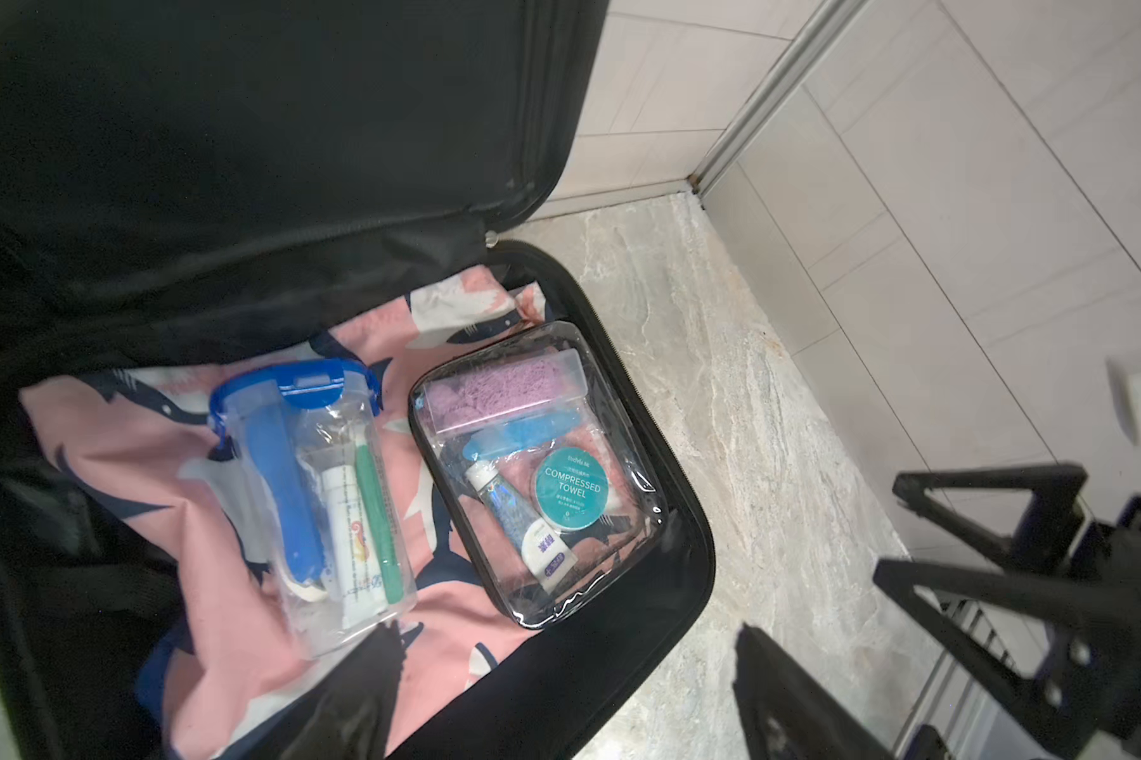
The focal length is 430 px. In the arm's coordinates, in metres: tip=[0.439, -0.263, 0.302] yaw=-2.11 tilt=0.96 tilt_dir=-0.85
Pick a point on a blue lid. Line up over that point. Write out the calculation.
Blue lid: at (317, 384)
Spot straight below the gripper: (431, 625)
Gap right in the picture ≈ -0.086 m
Gap up in the picture ≈ 0.122 m
Picture right, in the arm's axes = (cos(yaw), sin(yaw)) = (cos(-2.11), sin(-2.11)) = (-0.513, -0.858)
Picture up, in the arm's axes = (-sin(yaw), cos(yaw)) = (0.858, -0.513)
Move = gap right · picture right + gap up · picture up = -0.086 · (-0.513, -0.858) + 0.122 · (0.858, -0.513) = (0.149, 0.011) m
New position = tip + move = (0.439, -0.263) + (0.149, 0.011) = (0.588, -0.252) m
Distance to move = √(0.149² + 0.011²) = 0.149 m
Already lined up (within 0.02 m)? 0.149 ≥ 0.02, so no
